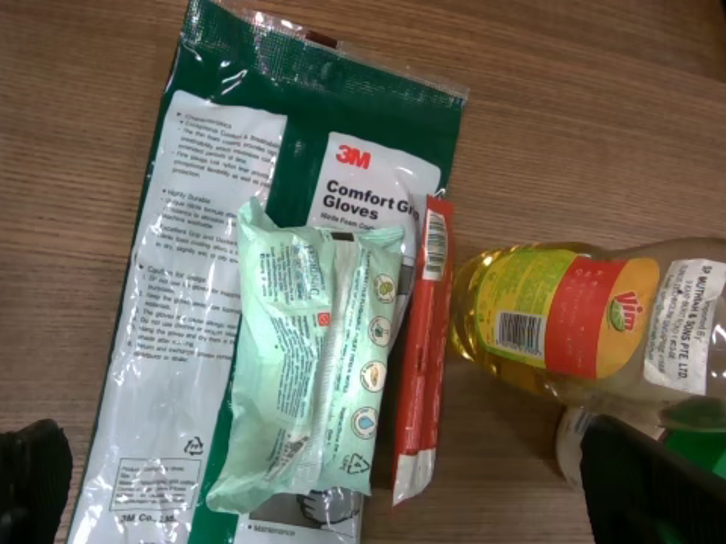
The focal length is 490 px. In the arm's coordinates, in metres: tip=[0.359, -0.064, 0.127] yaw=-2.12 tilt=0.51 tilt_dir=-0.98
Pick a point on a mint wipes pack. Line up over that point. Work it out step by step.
Mint wipes pack: at (303, 363)
Going straight down, the gripper lands at: (265, 357)
Error right in the picture ≈ 0.014 m
Error up in the picture ≈ -0.002 m
Picture right, in the arm's axes = (cos(yaw), sin(yaw)) = (cos(-2.12), sin(-2.12)) = (-0.522, -0.853)
Picture up, in the arm's axes = (-sin(yaw), cos(yaw)) = (0.853, -0.522)
Move = error right × picture right + error up × picture up = 0.014 × (-0.522, -0.853) + (-0.002) × (0.853, -0.522) = (-0.009, -0.011) m
New position = tip + move = (0.359, -0.064) + (-0.009, -0.011) = (0.350, -0.075) m
Length of the move = √((-0.009)² + (-0.011)²) = 0.014 m
Lined up before the move (within 0.02 m)? 0.014 < 0.02, so yes
